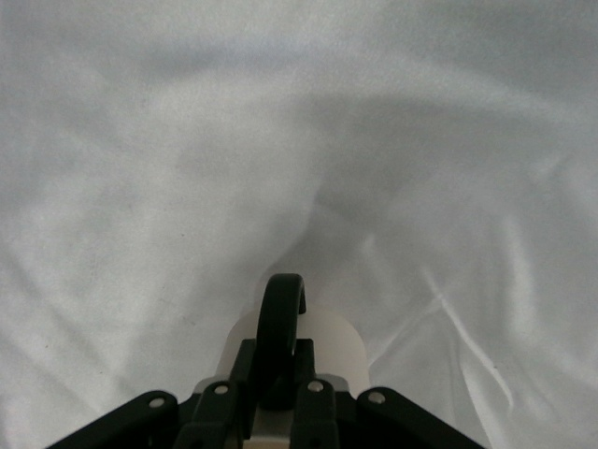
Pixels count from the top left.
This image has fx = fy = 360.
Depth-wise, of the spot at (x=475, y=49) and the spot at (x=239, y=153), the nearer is the spot at (x=475, y=49).
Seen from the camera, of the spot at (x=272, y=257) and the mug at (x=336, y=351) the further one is the spot at (x=272, y=257).
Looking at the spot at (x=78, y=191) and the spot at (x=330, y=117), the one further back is the spot at (x=78, y=191).
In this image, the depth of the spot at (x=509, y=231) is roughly 21cm.
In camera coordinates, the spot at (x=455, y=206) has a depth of 20cm.
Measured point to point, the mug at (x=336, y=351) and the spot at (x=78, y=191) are 18cm apart.
